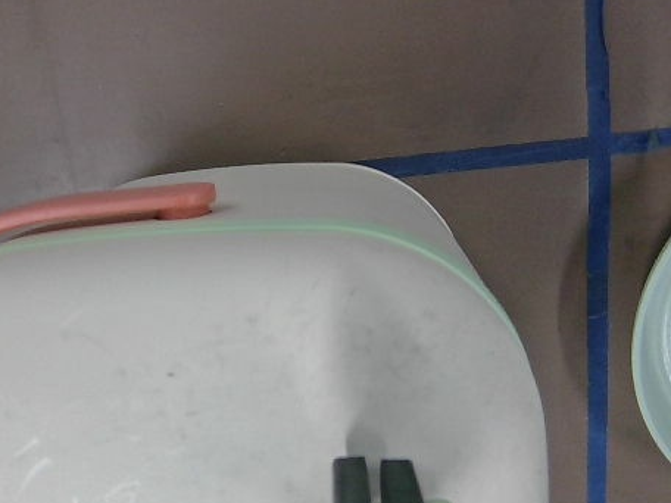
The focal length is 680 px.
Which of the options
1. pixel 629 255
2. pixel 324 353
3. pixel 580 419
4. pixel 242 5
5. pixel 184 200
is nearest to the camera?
pixel 324 353

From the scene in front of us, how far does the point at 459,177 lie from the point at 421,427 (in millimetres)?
186

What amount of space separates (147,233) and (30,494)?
0.225ft

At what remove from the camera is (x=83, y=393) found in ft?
0.51

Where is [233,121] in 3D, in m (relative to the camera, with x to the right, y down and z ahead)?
(-0.048, -0.061, 0.319)

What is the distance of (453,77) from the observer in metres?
0.31

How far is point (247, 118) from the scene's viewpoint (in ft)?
1.04

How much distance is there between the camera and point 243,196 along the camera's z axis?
216mm

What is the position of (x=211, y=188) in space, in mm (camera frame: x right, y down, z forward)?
(-35, -17, 189)

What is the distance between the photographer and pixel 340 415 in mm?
155

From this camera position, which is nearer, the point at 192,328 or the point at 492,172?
the point at 192,328

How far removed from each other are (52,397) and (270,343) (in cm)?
5.2

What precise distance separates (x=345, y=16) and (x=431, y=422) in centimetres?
20.6

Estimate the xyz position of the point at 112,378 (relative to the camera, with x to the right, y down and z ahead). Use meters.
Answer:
(-0.051, 0.029, 0.155)

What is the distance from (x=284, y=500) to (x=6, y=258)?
91 mm

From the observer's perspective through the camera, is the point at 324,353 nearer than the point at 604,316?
Yes

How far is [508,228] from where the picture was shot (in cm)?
32.8

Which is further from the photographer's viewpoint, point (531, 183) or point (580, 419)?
point (580, 419)

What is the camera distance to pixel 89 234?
176 millimetres

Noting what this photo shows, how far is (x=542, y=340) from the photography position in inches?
13.53

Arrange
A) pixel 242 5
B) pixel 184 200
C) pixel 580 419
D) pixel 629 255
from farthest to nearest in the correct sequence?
pixel 580 419
pixel 629 255
pixel 242 5
pixel 184 200

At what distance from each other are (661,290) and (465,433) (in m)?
0.20

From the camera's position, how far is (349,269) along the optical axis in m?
0.16
